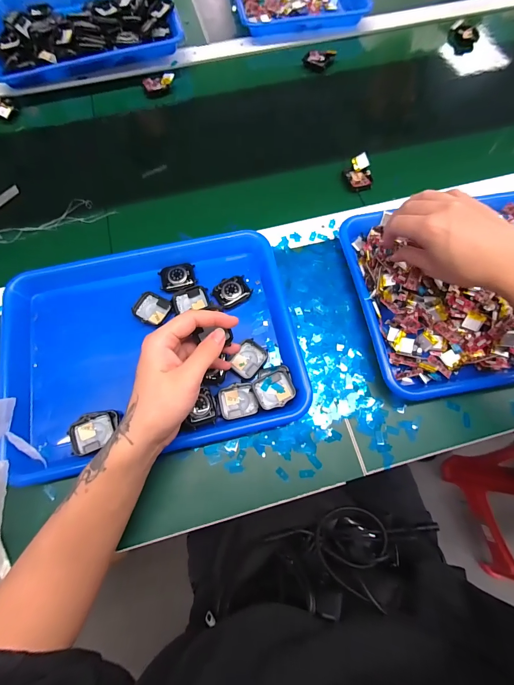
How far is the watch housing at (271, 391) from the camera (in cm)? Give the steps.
Edges: (255, 395), (292, 382)
Physical size ≈ 4.5 cm
Size in pixels = √((292 − 255)² + (395 − 382)²) = 39 px
Focal length ≈ 310 px
Depth = focal length × physical size ÷ size in pixels = 310 × 4.5 ÷ 39 = 35.8 cm
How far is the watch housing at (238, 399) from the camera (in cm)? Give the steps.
Edges: (219, 406), (256, 398)
Physical size ≈ 4.4 cm
Size in pixels = √((256 − 219)² + (406 − 398)²) = 38 px
Depth = focal length × physical size ÷ size in pixels = 310 × 4.4 ÷ 38 = 35.9 cm
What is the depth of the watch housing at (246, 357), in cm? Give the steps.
Edges: (259, 345), (237, 374)
Physical size ≈ 4.4 cm
Size in pixels = √((259 − 237)² + (374 − 345)²) = 36 px
Depth = focal length × physical size ÷ size in pixels = 310 × 4.4 ÷ 36 = 37.9 cm
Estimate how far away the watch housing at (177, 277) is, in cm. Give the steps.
Edges: (161, 281), (195, 274)
Physical size ≈ 4.5 cm
Size in pixels = √((195 − 161)² + (281 − 274)²) = 35 px
Depth = focal length × physical size ÷ size in pixels = 310 × 4.5 ÷ 35 = 39.9 cm
